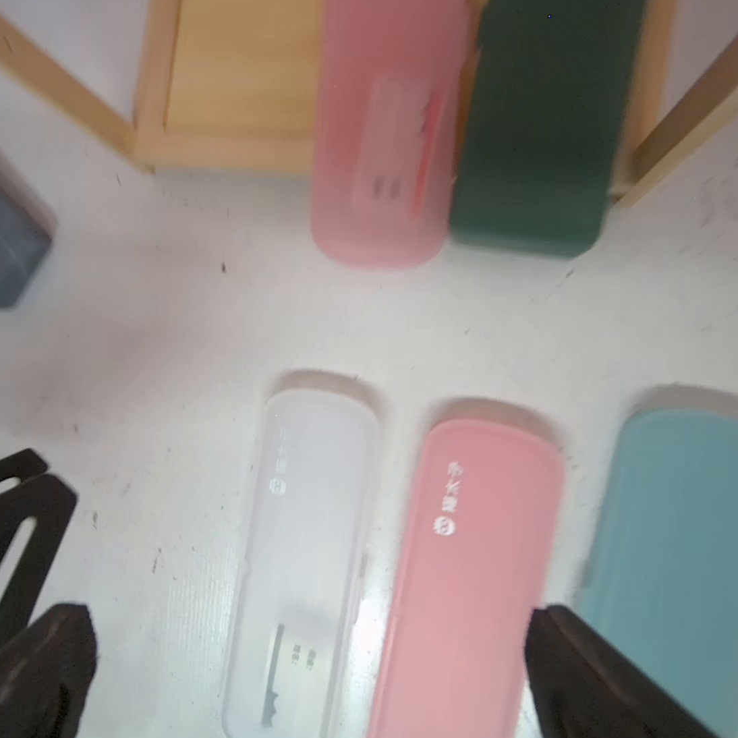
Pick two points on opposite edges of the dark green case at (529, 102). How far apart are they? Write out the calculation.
Actual size ~ 6.9 cm
Edges: (472, 93), (624, 117)
Apparent size = sqrt((624 - 472)**2 + (117 - 93)**2) = 154 px
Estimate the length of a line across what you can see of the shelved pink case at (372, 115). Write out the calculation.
Actual size ~ 7.6 cm
Edges: (316, 111), (456, 122)
Apparent size = sqrt((456 - 316)**2 + (122 - 111)**2) = 140 px
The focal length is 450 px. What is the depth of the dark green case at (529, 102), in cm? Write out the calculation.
Depth = focal length * actual size / apparent size = 450 * 6.9 / 154 = 20.2 cm
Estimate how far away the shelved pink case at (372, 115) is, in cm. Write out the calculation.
Depth = focal length * actual size / apparent size = 450 * 7.6 / 140 = 24.4 cm
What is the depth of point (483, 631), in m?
0.25
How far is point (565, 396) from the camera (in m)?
0.26
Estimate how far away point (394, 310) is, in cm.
28.0
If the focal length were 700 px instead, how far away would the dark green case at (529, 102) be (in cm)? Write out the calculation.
Depth = focal length * actual size / apparent size = 700 * 6.9 / 154 = 31.4 cm
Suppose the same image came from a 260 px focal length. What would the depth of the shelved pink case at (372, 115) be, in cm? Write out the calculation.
Depth = focal length * actual size / apparent size = 260 * 7.6 / 140 = 14.1 cm
